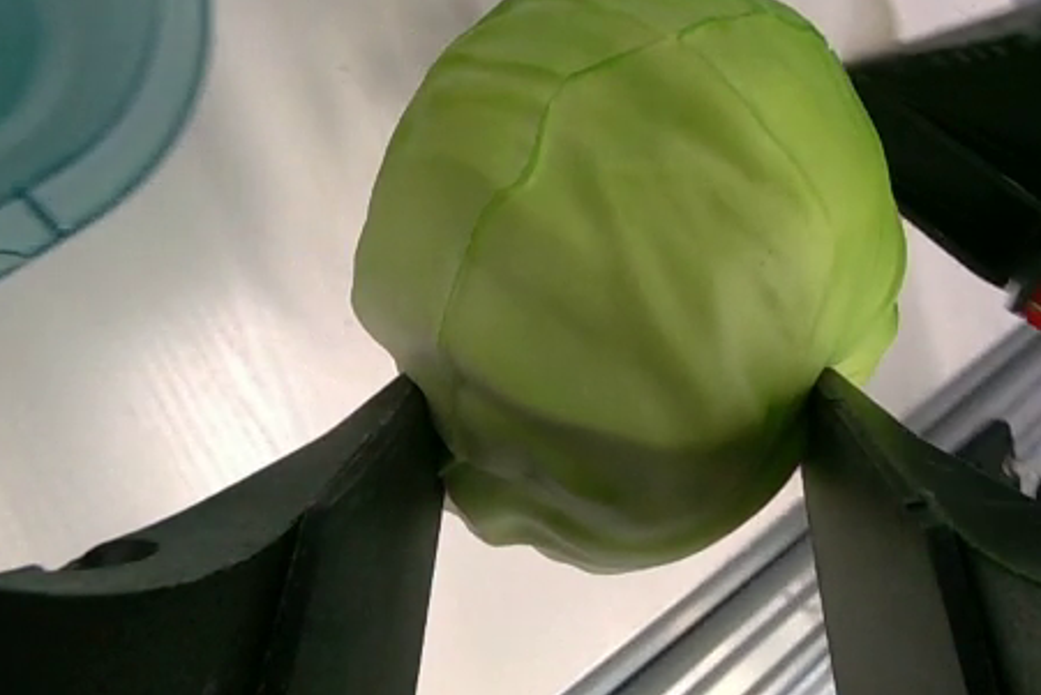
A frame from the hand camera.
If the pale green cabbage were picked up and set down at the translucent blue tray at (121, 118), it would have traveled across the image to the left.
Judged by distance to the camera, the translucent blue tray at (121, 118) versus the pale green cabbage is farther.
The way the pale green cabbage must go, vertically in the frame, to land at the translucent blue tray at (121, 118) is up.
